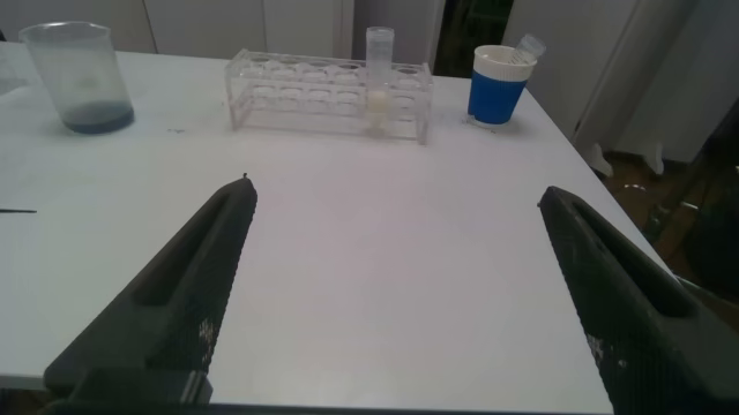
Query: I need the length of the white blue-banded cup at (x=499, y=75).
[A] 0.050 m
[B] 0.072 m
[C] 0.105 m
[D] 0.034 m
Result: [C]
